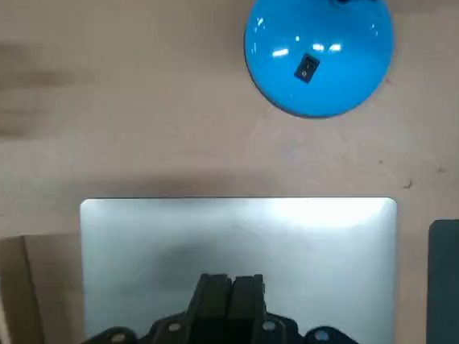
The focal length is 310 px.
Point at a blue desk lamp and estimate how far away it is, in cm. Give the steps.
Position in the image: (319, 51)
Endpoints: (246, 57), (390, 57)
Span in pixels = 390 − 246 = 144 px
Physical span ≈ 13.5 cm
Depth = focal length × physical span / span in pixels = 310 × 13.5 / 144 = 29.1 cm
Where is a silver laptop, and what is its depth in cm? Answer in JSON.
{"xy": [323, 251], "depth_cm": 30.5}
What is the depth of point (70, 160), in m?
0.30
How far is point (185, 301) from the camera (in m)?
0.31
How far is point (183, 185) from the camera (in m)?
0.30
